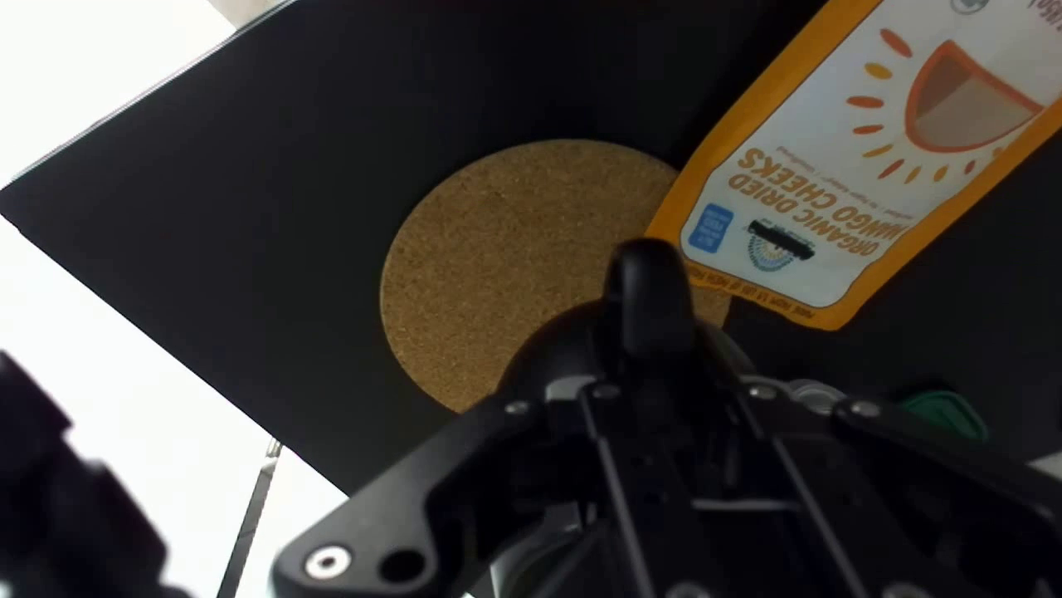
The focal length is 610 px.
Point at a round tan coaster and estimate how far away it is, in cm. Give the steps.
Position in the image: (513, 248)
Endpoints: (392, 353), (623, 147)
Apparent size = √((623 − 392)² + (353 − 147)²) = 310 px
Physical size ≈ 15.3 cm
Depth = focal length × physical size / apparent size = 610 × 15.3 / 310 = 30.1 cm
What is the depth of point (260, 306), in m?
0.300
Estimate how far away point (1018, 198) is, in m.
0.306
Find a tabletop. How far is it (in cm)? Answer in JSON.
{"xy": [275, 208], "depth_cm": 27.0}
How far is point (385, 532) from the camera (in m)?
0.088
